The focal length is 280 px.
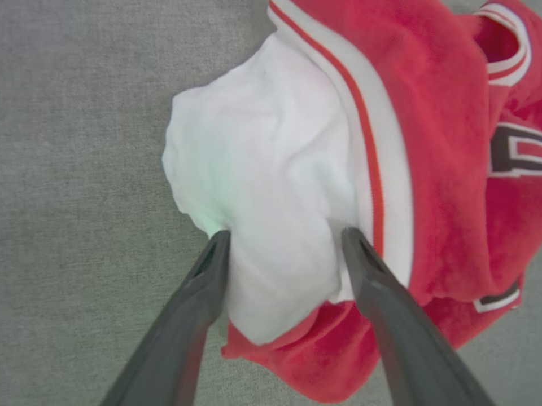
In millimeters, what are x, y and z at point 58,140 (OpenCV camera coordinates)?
(-120, -35, 160)

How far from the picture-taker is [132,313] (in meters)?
0.157

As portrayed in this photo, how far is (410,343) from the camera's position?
0.060 meters

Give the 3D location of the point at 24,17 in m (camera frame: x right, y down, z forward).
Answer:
(-0.151, -0.114, 0.166)

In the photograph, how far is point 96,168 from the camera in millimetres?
160

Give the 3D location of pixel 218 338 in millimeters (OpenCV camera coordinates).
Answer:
(-30, 78, 163)

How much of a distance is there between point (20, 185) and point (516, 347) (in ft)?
1.151

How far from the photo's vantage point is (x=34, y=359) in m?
0.150

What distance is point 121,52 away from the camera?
16.9 centimetres

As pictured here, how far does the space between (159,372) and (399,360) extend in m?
0.051

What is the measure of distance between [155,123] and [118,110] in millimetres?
22

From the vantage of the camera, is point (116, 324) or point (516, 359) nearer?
point (116, 324)

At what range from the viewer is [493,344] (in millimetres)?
194

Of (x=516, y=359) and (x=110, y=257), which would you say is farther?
(x=516, y=359)

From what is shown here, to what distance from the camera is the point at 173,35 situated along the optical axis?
0.174 m

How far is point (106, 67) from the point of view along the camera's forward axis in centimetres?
16.7

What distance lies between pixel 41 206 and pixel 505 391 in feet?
1.117

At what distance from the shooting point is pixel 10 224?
0.152 metres

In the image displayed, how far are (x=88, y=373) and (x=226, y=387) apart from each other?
0.246 ft

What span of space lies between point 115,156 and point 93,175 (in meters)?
0.016
